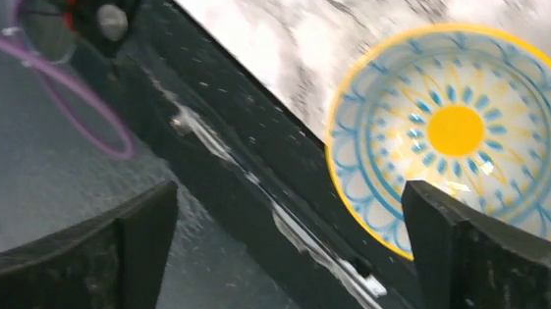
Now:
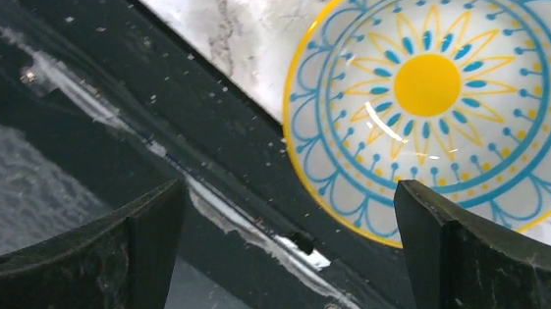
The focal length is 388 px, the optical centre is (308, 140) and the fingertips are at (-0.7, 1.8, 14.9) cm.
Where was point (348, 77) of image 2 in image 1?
[387, 122]
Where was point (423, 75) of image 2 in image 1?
[452, 122]
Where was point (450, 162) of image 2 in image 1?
[478, 197]
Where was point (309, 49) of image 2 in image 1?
[343, 98]
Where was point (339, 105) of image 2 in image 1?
[380, 145]
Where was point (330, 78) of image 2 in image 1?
[369, 123]
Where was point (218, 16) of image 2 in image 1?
[298, 79]
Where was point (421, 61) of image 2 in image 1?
[449, 110]
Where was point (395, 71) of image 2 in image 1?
[427, 118]
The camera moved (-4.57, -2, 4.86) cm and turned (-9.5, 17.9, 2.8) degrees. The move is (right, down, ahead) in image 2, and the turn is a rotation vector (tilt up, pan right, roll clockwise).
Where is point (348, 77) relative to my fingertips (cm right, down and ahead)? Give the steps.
Same point in image 1: (387, 122)
Lens distortion: small
Corrected for the turn = (387, 122) rotated by (9.5, -17.9, -2.8) degrees = (262, 56)
Parallax in x = 262 - 348 = -86 px
Pixels from centre = 262 - 308 = -46 px
Depth = (focal length × move right - pixels from centre × move ahead) / parallax = (388 × (-4.57) - (-46) × 4.86) / (-86) = (-1773.16 - (-223.56)) / (-86) = -1549.6 / (-86) = 18.0 cm
Right of the camera = (x - centre x) × depth / focal length = (348 - 308) × 18.0 / 388 = 1.9 cm
Down from the camera = (y - centre y) × depth / focal length = (77 - 140) × 18.0 / 388 = -2.9 cm
Offset = (right, down, depth) - fingertips = (1.9, -2.9, 18.0) - (-0.7, 1.8, 14.9) = (2.6, -4.7, 3.1) cm
Between the fingers? no
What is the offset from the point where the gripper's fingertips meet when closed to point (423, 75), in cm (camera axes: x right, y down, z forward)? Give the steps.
Same point in image 1: (452, 122)
Lens distortion: small
Corrected for the turn = (452, 122) rotated by (9.5, -17.9, -2.8) degrees = (324, 55)
Parallax in x = 324 - 423 = -99 px
Pixels from centre = 324 - 308 = 16 px
Depth = (focal length × move right - pixels from centre × move ahead) / parallax = (388 × (-4.57) - 16 × 4.86) / (-99) = (-1773.16 - 77.76) / (-99) = -1850.92 / (-99) = 18.7 cm
Right of the camera = (x - centre x) × depth / focal length = (423 - 308) × 18.7 / 388 = 5.5 cm
Down from the camera = (y - centre y) × depth / focal length = (75 - 140) × 18.7 / 388 = -3.1 cm
Offset = (right, down, depth) - fingertips = (5.5, -3.1, 18.7) - (-0.7, 1.8, 14.9) = (6.2, -4.9, 3.8) cm
Between the fingers? no
